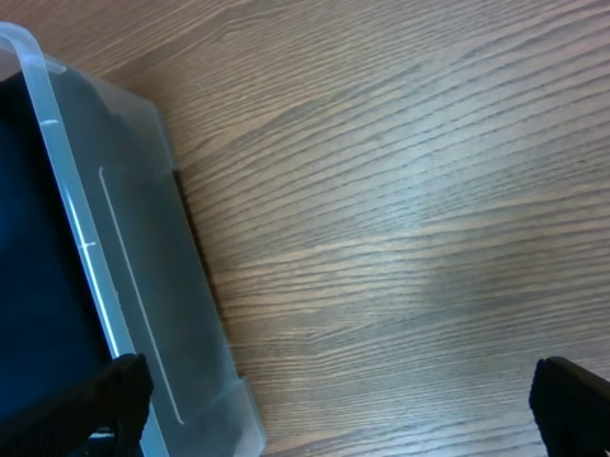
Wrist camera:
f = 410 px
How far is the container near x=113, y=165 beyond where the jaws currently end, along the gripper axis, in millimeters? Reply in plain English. The remaining forward travel before the fingers are even with the container near x=113, y=165 is 222 millimeters.
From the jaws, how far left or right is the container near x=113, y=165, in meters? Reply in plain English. With respect to the gripper tips, the lateral displacement of the container near x=113, y=165 is 0.170 meters to the left.
